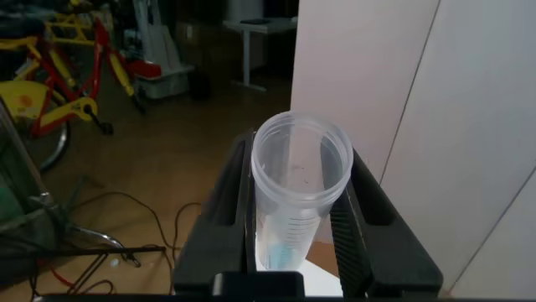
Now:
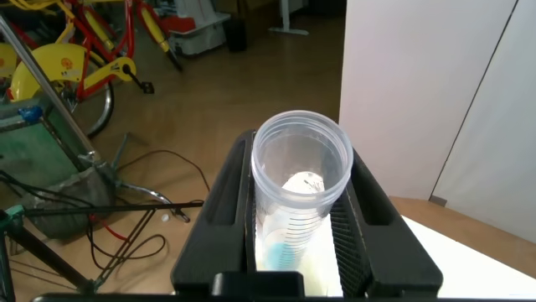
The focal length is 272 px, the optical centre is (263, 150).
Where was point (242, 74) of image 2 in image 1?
[203, 122]
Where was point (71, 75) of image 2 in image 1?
[28, 112]
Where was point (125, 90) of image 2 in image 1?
[82, 129]
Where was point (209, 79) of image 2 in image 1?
[170, 124]
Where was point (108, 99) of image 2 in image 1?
[63, 137]
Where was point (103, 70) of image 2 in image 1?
[63, 108]
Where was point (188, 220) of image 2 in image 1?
[138, 264]
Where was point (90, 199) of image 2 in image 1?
[37, 242]
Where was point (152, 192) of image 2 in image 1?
[105, 236]
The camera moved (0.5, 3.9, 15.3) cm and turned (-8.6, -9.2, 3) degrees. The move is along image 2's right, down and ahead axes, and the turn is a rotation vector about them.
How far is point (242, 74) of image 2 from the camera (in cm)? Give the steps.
In image 1: (203, 122)
Lens distortion: small
Corrected for the turn = (203, 122) rotated by (8.6, 9.2, -3) degrees = (244, 83)
Shift in y = 83 − 74 = 9 px, too small to triangulate
Depth ≈ 233.4 cm
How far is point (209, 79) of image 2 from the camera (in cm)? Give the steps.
In image 1: (170, 124)
Lens distortion: small
Corrected for the turn = (170, 124) rotated by (8.6, 9.2, -3) degrees = (213, 88)
Shift in y = 88 − 79 = 9 px, too small to triangulate
Depth ≈ 234.8 cm
